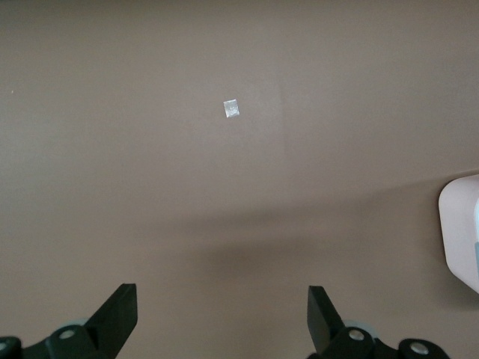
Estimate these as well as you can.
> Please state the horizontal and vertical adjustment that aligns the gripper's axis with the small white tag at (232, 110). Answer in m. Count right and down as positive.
(-0.007, -0.160)
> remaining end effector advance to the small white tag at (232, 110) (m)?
0.373
